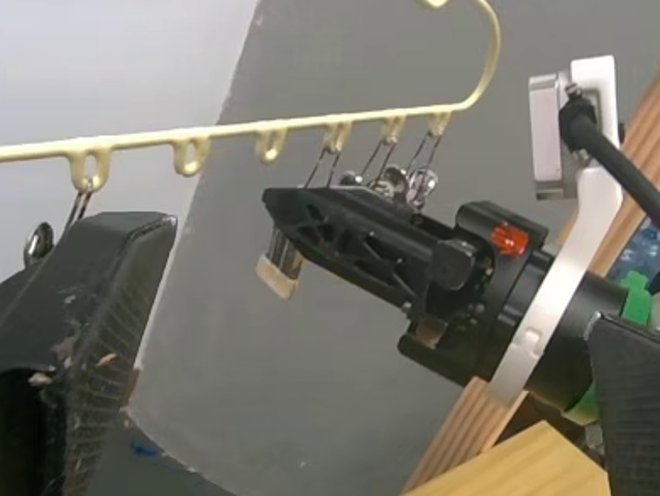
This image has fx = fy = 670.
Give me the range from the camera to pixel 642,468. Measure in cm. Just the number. 8.7
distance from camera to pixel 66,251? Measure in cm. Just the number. 7.7
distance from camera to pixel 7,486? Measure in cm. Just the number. 6.5
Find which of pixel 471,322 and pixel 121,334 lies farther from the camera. pixel 471,322
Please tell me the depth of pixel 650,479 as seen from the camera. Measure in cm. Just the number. 8.5
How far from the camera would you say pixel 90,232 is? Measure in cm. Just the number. 8.1
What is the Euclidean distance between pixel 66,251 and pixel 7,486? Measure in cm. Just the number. 2.6
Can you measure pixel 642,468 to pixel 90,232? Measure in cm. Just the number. 7.8
